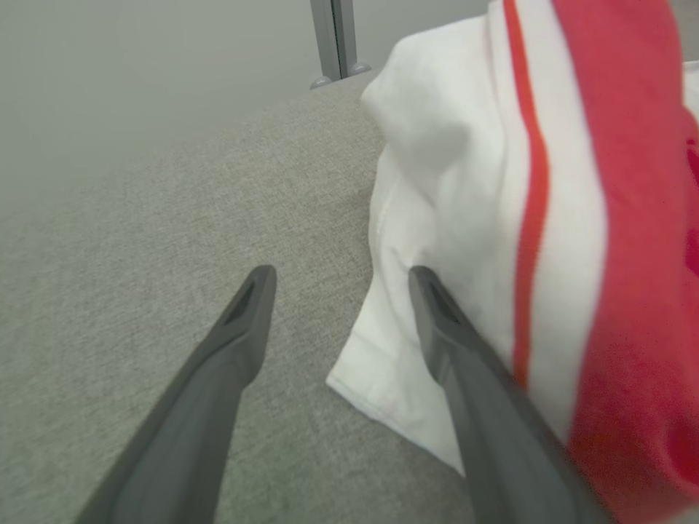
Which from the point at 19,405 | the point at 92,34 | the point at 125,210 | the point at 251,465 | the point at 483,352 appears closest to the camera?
the point at 483,352

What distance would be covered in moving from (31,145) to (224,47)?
10.86 inches

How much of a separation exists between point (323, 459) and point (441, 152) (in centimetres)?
8.8

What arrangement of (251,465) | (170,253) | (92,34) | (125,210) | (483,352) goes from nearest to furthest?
(483,352)
(251,465)
(170,253)
(125,210)
(92,34)

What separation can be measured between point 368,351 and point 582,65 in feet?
0.30

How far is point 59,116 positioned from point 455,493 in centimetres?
56.9

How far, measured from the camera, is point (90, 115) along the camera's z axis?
0.44 metres

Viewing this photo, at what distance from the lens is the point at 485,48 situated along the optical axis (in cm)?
9.4

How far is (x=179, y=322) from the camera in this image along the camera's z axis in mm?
131

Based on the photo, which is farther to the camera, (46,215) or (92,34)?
(92,34)

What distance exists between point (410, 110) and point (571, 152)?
0.158 feet

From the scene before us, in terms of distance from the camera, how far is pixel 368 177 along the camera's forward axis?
171mm

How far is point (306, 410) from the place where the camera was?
0.346 ft

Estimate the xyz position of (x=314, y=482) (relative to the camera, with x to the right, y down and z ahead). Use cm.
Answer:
(-0.9, 5.8, 9.4)

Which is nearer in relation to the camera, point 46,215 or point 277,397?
point 277,397

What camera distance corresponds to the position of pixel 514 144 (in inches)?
2.88

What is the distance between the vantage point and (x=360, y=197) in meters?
0.16

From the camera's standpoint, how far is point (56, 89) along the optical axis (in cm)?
40.9

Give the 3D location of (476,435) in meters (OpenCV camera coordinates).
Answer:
(0.023, 0.031, 0.064)

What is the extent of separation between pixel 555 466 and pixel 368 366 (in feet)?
0.20

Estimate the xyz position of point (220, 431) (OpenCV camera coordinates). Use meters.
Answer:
(-0.025, 0.033, 0.069)

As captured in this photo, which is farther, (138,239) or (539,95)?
(138,239)

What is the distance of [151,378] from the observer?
0.12 metres
